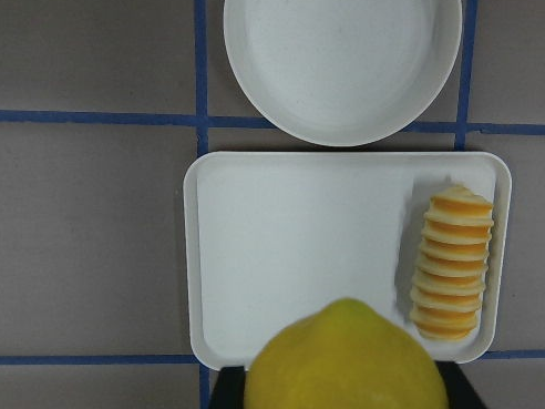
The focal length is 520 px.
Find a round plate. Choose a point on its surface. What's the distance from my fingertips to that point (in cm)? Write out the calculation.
Where the fingertips would meet: at (337, 390), depth ≈ 16.0 cm
Round plate: at (340, 39), depth ≈ 44.6 cm
Ahead = object depth - fingertip depth = 44.6 - 16.0 = 28.6 cm
Right of the fingertips ≈ 2.4 cm
Down from the fingertips ≈ -20.1 cm
Straight-line distance = √(ahead² + right² + down²) = √(28.6² + 2.4² + (-20.1)²) = 35.0 cm
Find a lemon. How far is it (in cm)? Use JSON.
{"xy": [347, 389], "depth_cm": 12.4}
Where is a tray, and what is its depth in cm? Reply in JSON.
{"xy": [298, 249], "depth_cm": 49.4}
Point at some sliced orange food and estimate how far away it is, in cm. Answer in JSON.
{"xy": [451, 264], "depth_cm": 46.4}
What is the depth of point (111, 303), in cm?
49.8
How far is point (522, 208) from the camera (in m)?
0.50
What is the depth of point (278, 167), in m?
0.47
